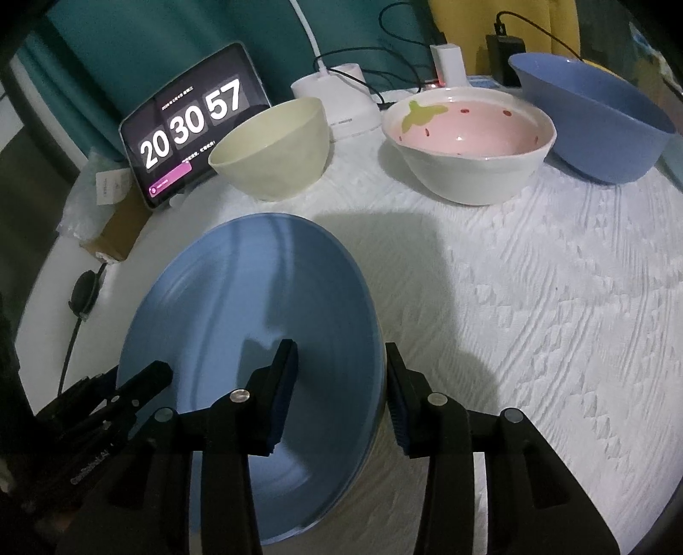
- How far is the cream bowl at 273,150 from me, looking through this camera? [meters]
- 0.176 m
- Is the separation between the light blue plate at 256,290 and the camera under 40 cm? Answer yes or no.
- Yes
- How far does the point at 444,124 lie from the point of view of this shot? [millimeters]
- 179 mm
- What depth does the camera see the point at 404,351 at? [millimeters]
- 128 mm
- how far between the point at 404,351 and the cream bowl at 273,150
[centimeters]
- 16.4 cm
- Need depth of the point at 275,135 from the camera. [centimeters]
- 25.8 cm
